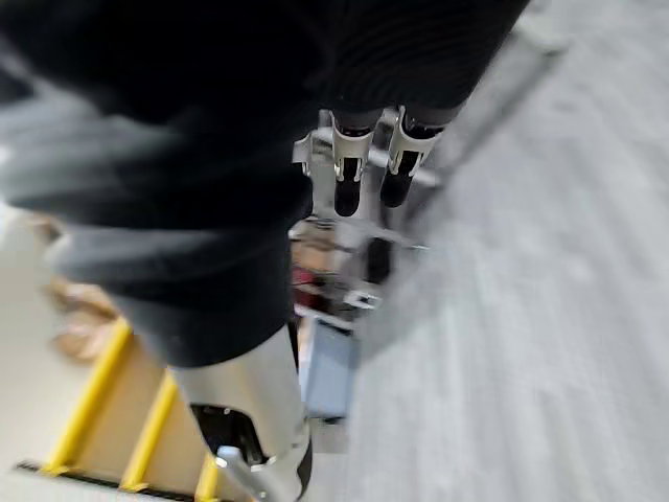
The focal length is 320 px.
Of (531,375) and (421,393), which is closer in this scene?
(531,375)

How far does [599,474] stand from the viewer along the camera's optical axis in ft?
1.872

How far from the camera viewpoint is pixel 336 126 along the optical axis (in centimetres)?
13.2

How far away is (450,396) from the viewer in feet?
3.331

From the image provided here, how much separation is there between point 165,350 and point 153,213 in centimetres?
2.9

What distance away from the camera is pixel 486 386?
2.909ft

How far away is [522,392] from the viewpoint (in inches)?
30.67

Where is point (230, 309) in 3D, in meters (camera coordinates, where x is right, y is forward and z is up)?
(-0.018, 0.060, -0.009)

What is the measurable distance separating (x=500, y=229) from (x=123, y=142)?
1.116 metres

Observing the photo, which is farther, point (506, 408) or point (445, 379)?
point (445, 379)

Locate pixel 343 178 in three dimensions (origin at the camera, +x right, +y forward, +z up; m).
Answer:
(0.010, 0.170, 0.046)

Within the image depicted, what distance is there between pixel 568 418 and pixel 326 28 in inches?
34.47

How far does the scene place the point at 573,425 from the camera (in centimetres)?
64.6

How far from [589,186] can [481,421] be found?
674 millimetres

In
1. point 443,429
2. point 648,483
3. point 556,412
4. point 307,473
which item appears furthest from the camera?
point 443,429

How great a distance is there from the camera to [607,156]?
0.754 m

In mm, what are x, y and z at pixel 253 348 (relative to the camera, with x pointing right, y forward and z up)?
(-15, 67, -18)

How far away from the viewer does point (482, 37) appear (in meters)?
0.060

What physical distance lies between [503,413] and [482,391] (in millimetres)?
87

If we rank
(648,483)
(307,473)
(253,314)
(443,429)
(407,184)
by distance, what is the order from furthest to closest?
(443,429) > (648,483) > (407,184) > (307,473) > (253,314)

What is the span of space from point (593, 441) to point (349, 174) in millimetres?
772

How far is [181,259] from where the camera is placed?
0.169 feet
